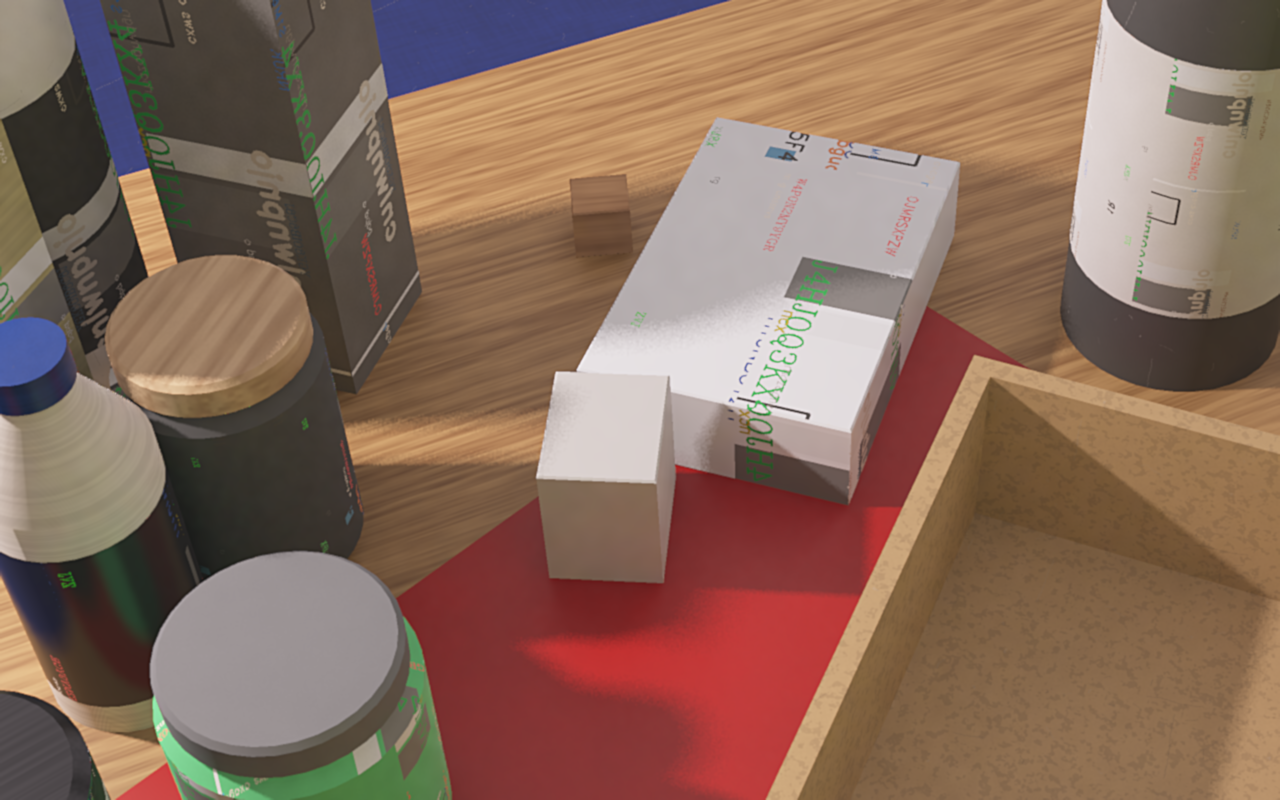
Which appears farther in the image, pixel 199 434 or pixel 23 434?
pixel 199 434

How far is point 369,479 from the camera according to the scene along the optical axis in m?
0.756

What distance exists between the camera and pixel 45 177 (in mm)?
699

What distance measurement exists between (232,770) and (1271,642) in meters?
0.358

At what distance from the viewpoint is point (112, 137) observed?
1.936 metres

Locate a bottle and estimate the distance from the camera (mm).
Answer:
(85, 530), 605 mm

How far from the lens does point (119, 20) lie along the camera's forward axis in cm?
68.5

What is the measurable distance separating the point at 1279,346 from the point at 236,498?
1.371 feet

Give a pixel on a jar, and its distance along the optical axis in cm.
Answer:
(239,409), 64.3 cm

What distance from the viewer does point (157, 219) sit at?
875mm

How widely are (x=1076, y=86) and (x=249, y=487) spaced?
17.91 inches

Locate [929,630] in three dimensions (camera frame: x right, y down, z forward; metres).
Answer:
(0.103, 0.082, 0.686)

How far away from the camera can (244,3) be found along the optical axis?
658 mm

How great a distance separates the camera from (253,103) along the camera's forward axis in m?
0.691

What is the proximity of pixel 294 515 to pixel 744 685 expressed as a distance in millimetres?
169

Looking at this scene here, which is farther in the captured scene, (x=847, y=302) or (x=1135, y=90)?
(x=847, y=302)

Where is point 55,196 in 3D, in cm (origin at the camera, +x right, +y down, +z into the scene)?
(-21.4, -7.4, 70.7)

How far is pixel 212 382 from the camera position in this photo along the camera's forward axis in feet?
2.080

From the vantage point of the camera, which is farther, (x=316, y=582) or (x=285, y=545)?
(x=285, y=545)
